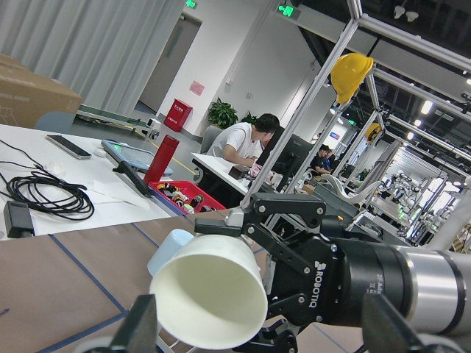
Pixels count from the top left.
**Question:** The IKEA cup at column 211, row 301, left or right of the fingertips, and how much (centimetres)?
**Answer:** 3.1 centimetres left

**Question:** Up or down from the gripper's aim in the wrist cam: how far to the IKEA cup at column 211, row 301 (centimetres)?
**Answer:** 3.7 centimetres down

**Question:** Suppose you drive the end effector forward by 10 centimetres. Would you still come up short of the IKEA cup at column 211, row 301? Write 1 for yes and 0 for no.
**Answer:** 0

